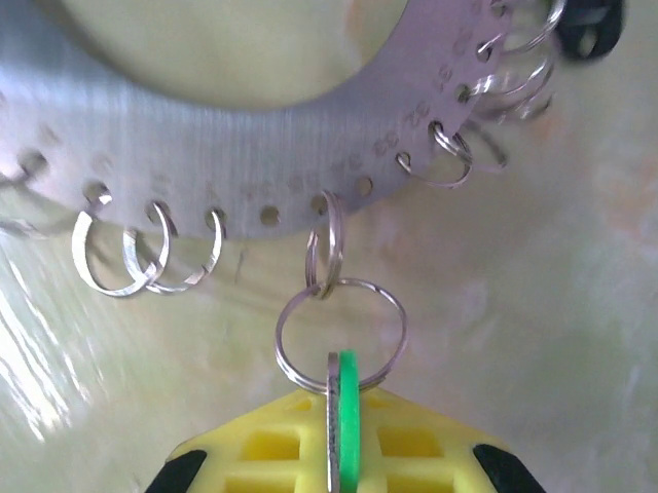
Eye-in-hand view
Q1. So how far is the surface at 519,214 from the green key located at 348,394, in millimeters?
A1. About 85mm, straight-line.

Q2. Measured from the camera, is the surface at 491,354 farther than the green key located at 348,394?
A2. Yes

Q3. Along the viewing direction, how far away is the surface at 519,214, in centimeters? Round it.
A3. 12cm or so.

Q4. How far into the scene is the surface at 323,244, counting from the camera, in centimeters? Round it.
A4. It's about 10cm away.

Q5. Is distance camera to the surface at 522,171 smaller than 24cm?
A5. Yes

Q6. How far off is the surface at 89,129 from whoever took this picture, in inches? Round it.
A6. Its depth is about 3in.

